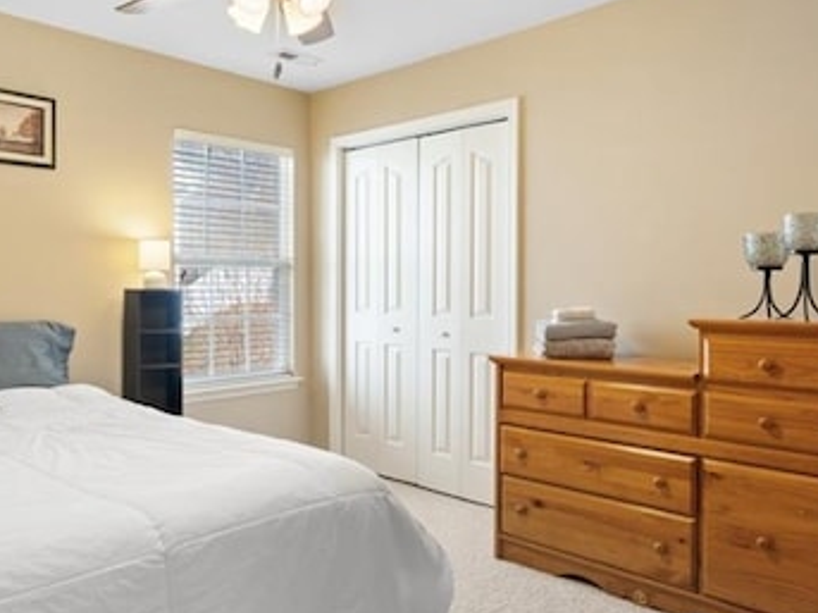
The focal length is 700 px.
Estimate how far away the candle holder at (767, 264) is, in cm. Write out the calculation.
Opposite edges: (766, 231), (766, 319)
Real size ≈ 32.0 cm
Size in the image = 319 - 231 = 88 px
Distance = focal length · real size / size in the image = 700 · 32.0 / 88 = 254.5 cm
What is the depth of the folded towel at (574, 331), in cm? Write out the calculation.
Opposite edges: (539, 330), (618, 327)
Real size ≈ 33.3 cm
Size in the image = √((618 - 539)² + (330 - 327)²) = 79 px
Distance = focal length · real size / size in the image = 700 · 33.3 / 79 = 295.1 cm
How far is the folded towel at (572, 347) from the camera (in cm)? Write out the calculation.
Opposite edges: (538, 348), (616, 348)
Real size ≈ 32.5 cm
Size in the image = 616 - 538 = 78 px
Distance = focal length · real size / size in the image = 700 · 32.5 / 78 = 291.7 cm
